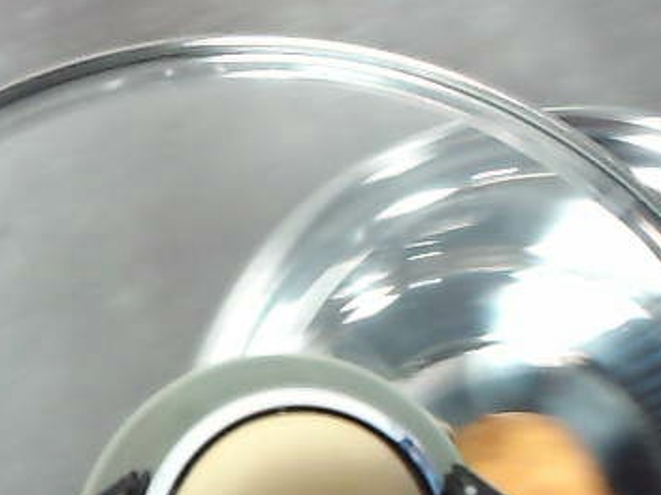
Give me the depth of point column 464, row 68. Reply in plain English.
Estimated at 443 millimeters.
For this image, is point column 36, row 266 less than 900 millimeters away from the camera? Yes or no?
yes
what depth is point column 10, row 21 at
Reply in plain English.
Close to 446 millimeters.
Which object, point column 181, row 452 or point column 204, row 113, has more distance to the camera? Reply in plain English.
The farther one is point column 204, row 113.
